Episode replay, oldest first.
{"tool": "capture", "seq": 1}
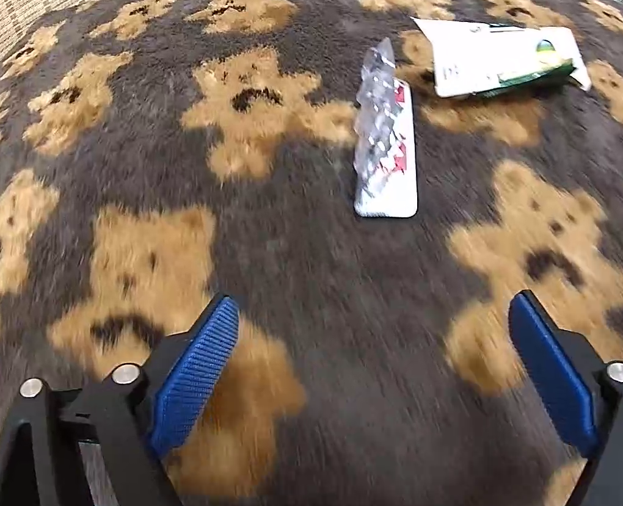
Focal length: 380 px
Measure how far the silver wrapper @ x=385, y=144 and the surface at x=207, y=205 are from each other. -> 91 millimeters
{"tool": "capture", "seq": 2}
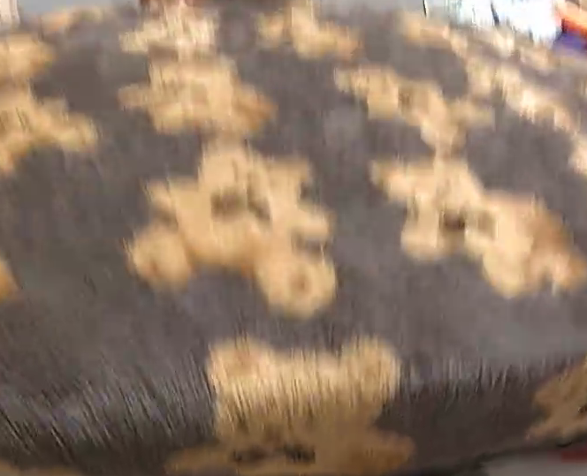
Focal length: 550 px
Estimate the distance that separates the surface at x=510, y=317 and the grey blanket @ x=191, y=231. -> 163 millimeters
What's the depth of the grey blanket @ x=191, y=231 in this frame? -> 270 millimeters
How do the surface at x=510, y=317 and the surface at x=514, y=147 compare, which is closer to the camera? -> the surface at x=510, y=317
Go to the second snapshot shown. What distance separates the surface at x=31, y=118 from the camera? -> 357 millimeters
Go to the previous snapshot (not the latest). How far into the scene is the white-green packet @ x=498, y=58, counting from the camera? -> 189 millimeters
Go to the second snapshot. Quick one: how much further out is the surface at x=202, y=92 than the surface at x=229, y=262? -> 145 millimeters
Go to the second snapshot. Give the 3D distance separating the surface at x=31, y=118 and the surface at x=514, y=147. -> 354 millimeters
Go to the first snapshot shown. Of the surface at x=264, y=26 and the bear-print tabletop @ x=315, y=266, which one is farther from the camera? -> the surface at x=264, y=26
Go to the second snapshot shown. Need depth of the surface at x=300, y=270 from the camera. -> 257 millimeters
